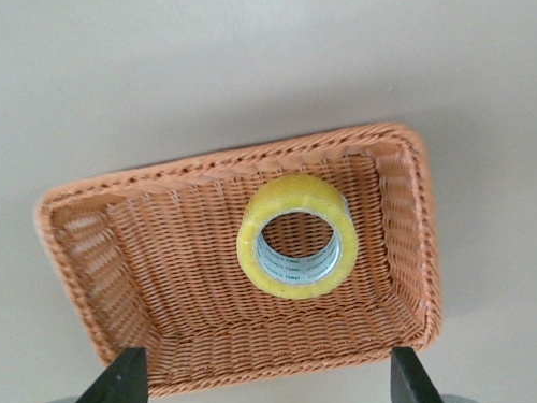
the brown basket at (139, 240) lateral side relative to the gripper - left
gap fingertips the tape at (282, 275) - 0.231 metres
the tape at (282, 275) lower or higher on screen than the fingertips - higher
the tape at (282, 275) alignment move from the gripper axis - left: 0.003 metres, down: 0.030 metres
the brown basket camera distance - 0.422 metres
